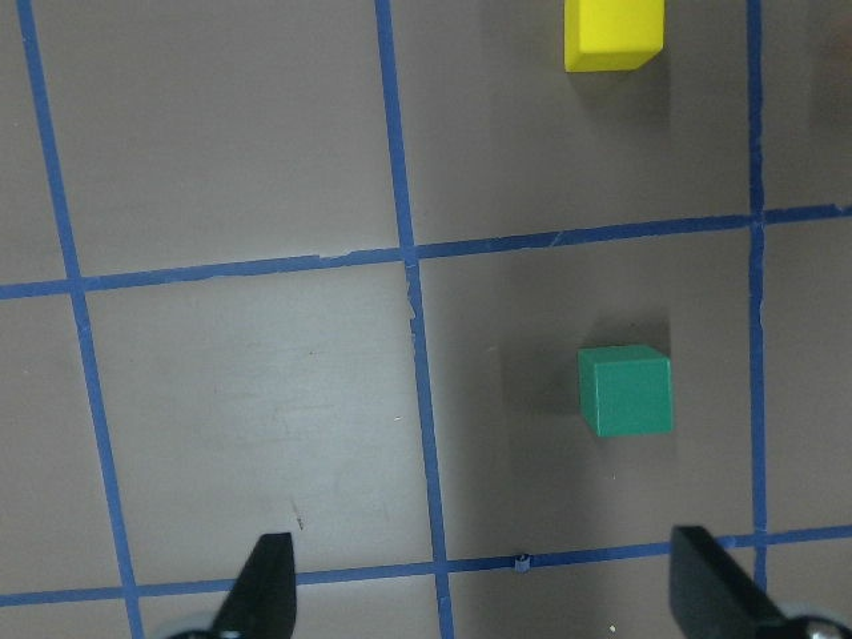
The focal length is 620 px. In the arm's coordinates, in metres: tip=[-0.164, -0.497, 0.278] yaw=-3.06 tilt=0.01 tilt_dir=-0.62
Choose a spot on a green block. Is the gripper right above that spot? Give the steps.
Green block: at (626, 380)
Spot straight below the gripper: (453, 359)
Gap right in the image ≈ 0.110 m
Gap up in the image ≈ -0.007 m
Image right, in the arm's axes = (cos(yaw), sin(yaw)) = (cos(-3.06), sin(-3.06)) = (-0.997, -0.082)
Image up, in the arm's axes = (-sin(yaw), cos(yaw)) = (0.082, -0.997)
Move = gap right × image right + gap up × image up = 0.110 × (-0.997, -0.082) + (-0.007) × (0.082, -0.997) = (-0.110, -0.002) m
Target = tip + move = (-0.164, -0.497) + (-0.110, -0.002) = (-0.274, -0.499) m
Length of the move = √((-0.110)² + (-0.002)²) = 0.110 m
Lined up (within 0.02 m)? 0.110 ≥ 0.02, so no
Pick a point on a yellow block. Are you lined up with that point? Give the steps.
Yellow block: at (610, 33)
Spot straight below the gripper: (453, 359)
Gap right in the image ≈ 0.095 m
Gap up in the image ≈ 0.202 m
Image right, in the arm's axes = (cos(yaw), sin(yaw)) = (cos(-3.06), sin(-3.06)) = (-0.997, -0.082)
Image up, in the arm's axes = (-sin(yaw), cos(yaw)) = (0.082, -0.997)
Move = gap right × image right + gap up × image up = 0.095 × (-0.997, -0.082) + 0.202 × (0.082, -0.997) = (-0.078, -0.209) m
Target = tip + move = (-0.164, -0.497) + (-0.078, -0.209) = (-0.242, -0.706) m
Length of the move = √((-0.078)² + (-0.209)²) = 0.223 m
Lined up (within 0.02 m)? 0.223 ≥ 0.02, so no
